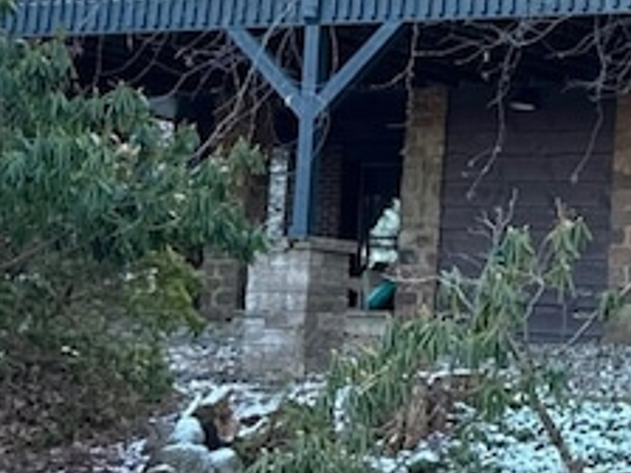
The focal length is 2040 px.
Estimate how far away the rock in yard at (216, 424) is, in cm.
1035.5
